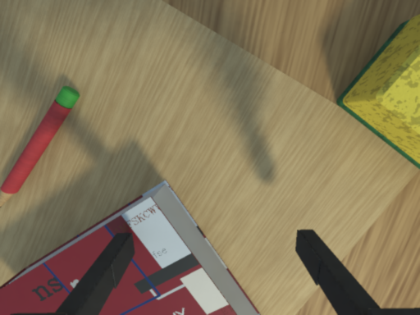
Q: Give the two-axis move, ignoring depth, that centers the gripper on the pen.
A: Aiming the tool tip at the pen without moving forward requires 12.4 centimetres left and 5.4 centimetres up.
